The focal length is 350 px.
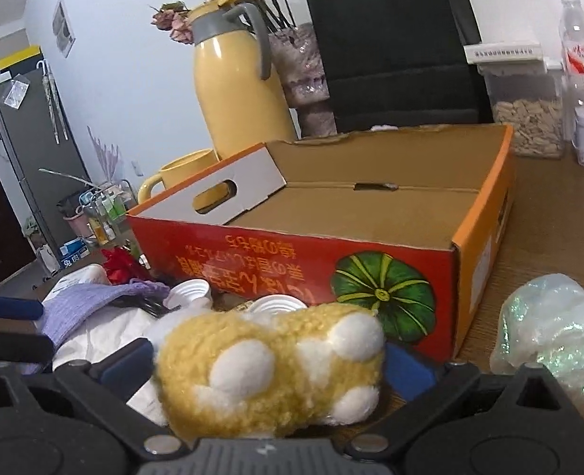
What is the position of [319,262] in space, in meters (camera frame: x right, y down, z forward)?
(0.015, 0.013, 0.184)

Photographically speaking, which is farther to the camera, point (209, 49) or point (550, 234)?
point (209, 49)

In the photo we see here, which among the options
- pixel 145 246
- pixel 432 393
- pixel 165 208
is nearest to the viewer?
pixel 432 393

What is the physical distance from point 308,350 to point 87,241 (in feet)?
8.369

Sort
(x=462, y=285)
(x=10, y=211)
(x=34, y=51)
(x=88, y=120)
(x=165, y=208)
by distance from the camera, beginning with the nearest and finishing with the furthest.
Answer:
(x=462, y=285) < (x=165, y=208) < (x=88, y=120) < (x=34, y=51) < (x=10, y=211)

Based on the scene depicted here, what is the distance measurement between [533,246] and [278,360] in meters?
0.228

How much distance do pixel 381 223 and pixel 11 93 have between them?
9.802 feet

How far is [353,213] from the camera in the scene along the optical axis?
14.21 inches

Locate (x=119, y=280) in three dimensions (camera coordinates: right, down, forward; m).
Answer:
(-0.164, 0.040, 0.307)

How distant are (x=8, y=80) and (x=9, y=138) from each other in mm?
487

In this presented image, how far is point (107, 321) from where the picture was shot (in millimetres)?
213

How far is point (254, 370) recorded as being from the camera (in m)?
0.101

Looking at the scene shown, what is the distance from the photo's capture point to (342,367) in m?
0.116

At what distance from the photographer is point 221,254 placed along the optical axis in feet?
0.802

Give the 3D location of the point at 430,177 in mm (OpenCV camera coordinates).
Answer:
(147, -64, 354)

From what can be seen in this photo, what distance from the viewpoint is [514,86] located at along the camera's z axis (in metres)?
0.351

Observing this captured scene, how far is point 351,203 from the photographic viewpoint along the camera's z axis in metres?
0.389

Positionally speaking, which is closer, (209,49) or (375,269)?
(375,269)

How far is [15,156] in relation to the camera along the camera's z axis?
2.056 metres

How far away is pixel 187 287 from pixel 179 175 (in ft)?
0.915

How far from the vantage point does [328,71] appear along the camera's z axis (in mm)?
552

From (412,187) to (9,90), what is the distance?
3000mm
